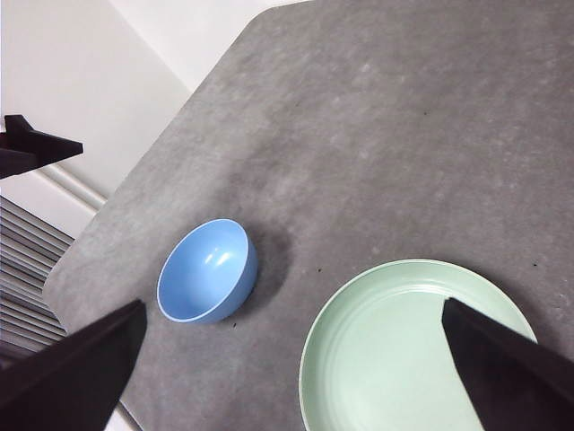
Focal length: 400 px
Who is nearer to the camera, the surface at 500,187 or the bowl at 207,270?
surface at 500,187
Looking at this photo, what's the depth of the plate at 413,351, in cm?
35.8
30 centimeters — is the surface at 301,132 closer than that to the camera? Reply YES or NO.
NO
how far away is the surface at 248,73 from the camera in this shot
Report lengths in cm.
81.7
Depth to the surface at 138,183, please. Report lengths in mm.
798
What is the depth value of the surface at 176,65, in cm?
128.3
